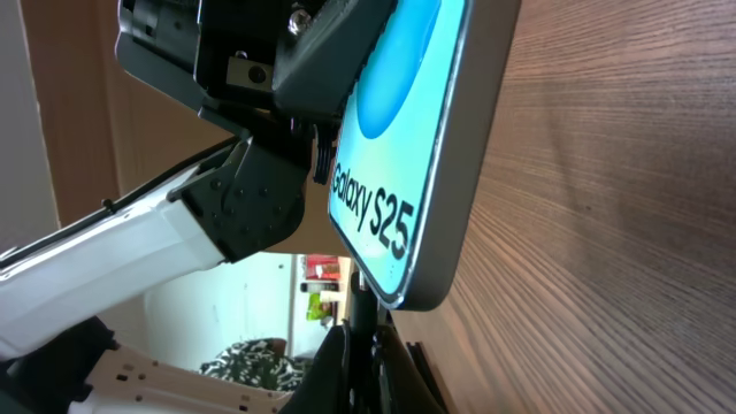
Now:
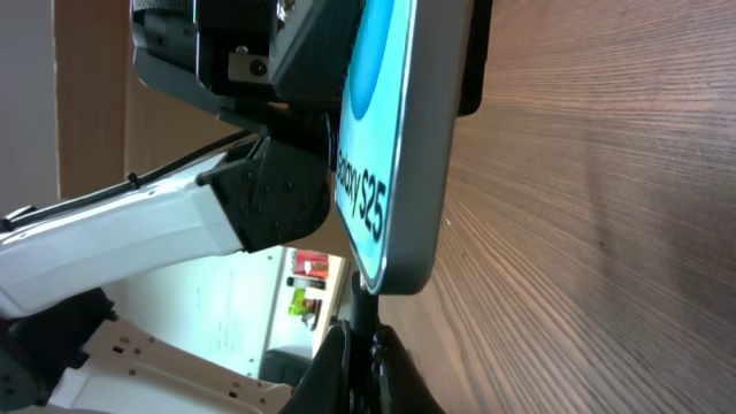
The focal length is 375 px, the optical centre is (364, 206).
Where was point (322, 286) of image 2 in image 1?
[336, 288]
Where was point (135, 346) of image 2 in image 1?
[139, 372]
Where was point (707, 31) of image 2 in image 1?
out of view
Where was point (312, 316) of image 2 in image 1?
[330, 319]
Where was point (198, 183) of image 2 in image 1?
[169, 200]
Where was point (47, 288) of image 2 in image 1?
[37, 327]
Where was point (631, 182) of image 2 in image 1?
[610, 141]
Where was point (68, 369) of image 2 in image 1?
[73, 403]
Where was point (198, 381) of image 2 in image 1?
[206, 399]
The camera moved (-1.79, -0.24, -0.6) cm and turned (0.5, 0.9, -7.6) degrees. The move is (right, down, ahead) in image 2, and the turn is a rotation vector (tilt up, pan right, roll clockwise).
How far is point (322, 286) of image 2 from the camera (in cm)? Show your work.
Match in image 1: (336, 288)
Lens distortion: small
Without the rotation = (336, 288) rotated by (-0.5, -0.9, 7.6) degrees = (319, 287)
Shift in x = 319 - 322 = -3 px, too small to triangulate
Estimated depth ~ 234.5 cm
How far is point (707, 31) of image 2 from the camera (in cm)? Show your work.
Match in image 1: out of view, so can't triangulate
Estimated depth ~ 19.6 cm
